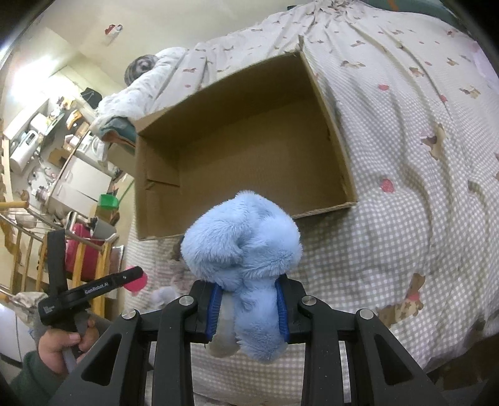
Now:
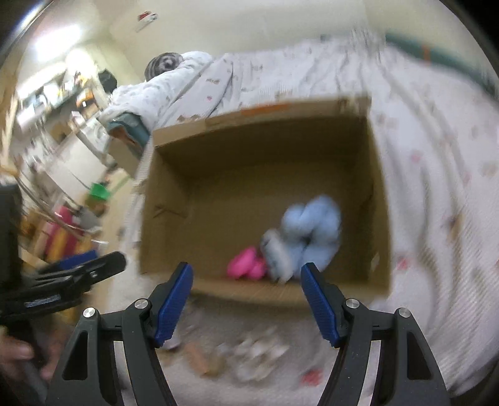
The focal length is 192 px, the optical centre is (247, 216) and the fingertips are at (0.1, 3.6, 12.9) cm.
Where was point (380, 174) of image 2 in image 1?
[324, 105]
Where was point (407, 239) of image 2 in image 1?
[386, 162]
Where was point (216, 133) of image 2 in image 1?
[181, 106]
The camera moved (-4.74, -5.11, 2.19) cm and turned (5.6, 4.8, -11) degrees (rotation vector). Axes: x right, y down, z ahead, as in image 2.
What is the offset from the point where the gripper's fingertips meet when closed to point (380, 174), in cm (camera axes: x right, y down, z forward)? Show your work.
Same point in image 1: (324, 105)
Lens distortion: too large to triangulate
Depth by eye ~ 14.7 cm
Right of the camera ~ 12.5 cm
Down from the camera ~ -4.0 cm
From the fingertips = (right, down, depth) - fingertips = (12.5, -4.0, 14.7) - (0.1, 3.6, 12.9) = (12.4, -7.6, 1.8) cm
Would the fingertips close on that exact spot? no
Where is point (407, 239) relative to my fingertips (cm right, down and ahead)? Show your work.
Same point in image 1: (386, 162)
Lens distortion: too large to triangulate
Depth by eye ~ 20.2 cm
Right of the camera ~ 22.7 cm
Down from the camera ~ 3.2 cm
From the fingertips = (right, down, depth) - fingertips = (22.7, 3.2, 20.2) - (0.1, 3.6, 12.9) = (22.6, -0.4, 7.3) cm
Would the fingertips close on that exact spot? no
